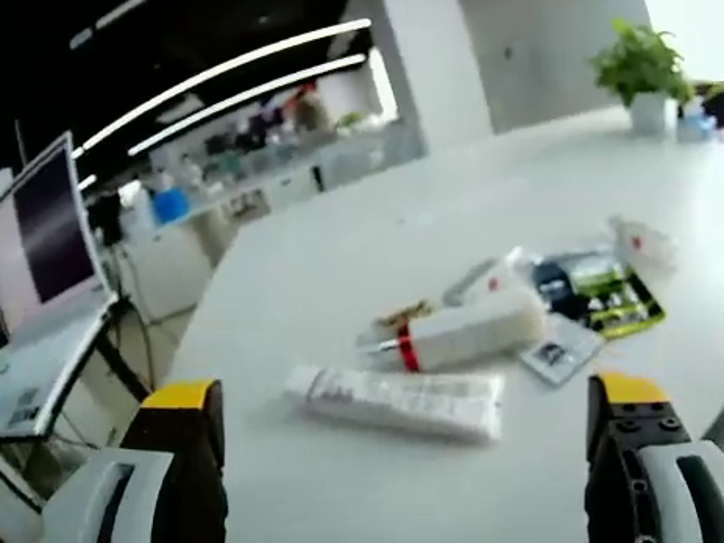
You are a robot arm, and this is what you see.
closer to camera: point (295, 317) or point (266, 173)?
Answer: point (295, 317)
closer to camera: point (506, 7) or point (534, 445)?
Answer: point (534, 445)
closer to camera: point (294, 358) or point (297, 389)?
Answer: point (297, 389)
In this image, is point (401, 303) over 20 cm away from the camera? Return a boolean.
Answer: true
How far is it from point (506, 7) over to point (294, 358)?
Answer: 332.7 cm
